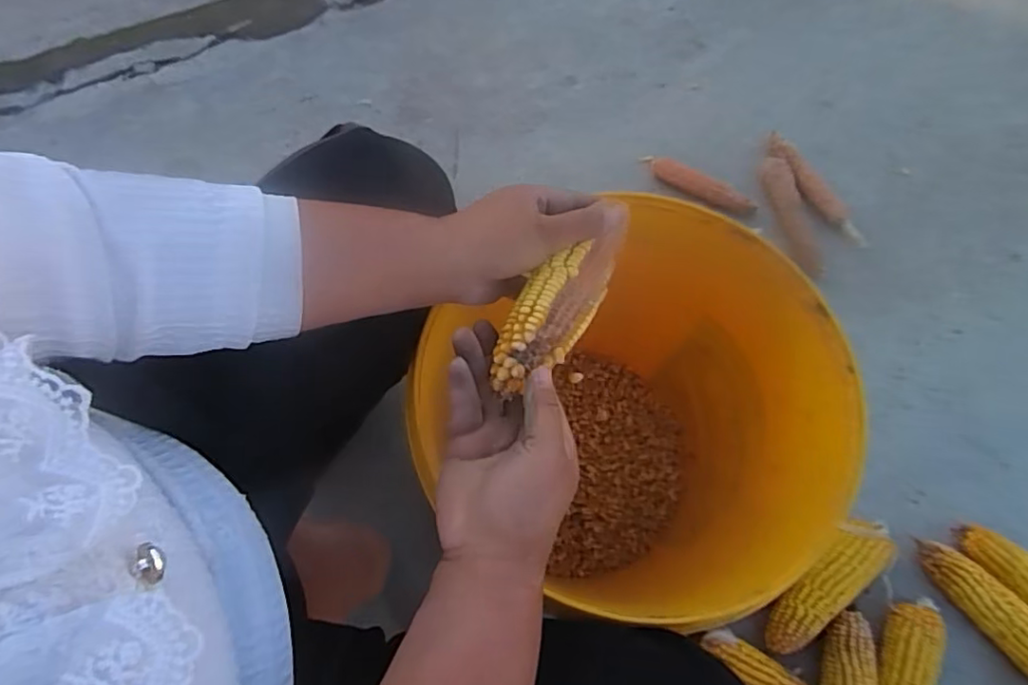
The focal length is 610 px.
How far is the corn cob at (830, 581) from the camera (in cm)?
65.5
